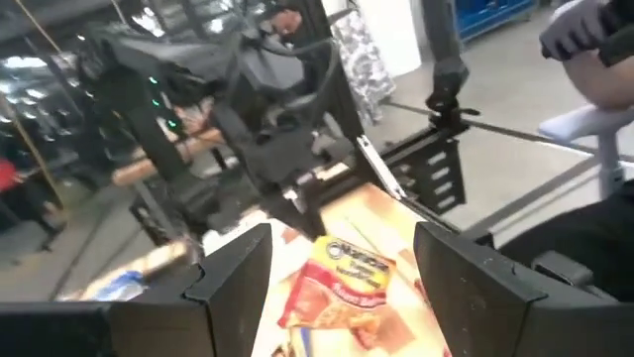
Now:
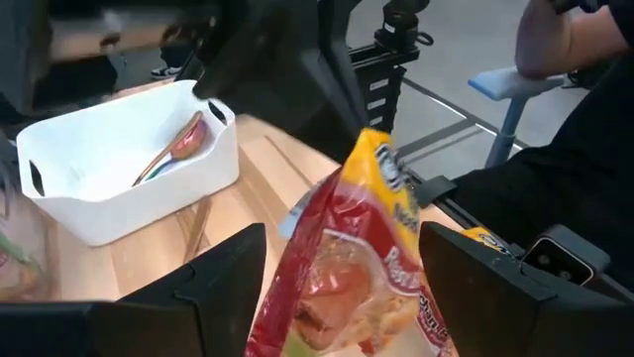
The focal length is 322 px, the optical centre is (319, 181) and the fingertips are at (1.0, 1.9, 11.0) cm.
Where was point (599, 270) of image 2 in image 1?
[578, 282]
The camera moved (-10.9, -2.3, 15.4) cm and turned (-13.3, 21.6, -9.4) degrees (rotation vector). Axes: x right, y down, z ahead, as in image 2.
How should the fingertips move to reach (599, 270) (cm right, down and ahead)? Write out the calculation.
Match in image 1: (578, 282)
Lens distortion: small
Corrected for the turn = (578, 282) rotated by (13.3, -21.6, 9.4) degrees = (403, 216)
Shift in x = 403 − 599 = -196 px
Pixels from centre = 403 − 319 = 84 px
Depth = (focal length × move right − pixels from centre × move ahead) ÷ shift = (322 × (-10.9) − 84 × 15.4) ÷ (-196) = (-3509.8 − 1293.6) ÷ (-196) = -4803.4 ÷ (-196) = 24.5 cm
Right of the camera ≈ 21.7 cm
Down from the camera ≈ 6.8 cm
Offset = (right, down, depth) − fingertips = (21.7, 6.8, 24.5) − (1.0, 1.9, 11.0) = (20.7, 4.9, 13.5) cm
Would the fingertips close on that exact spot? no
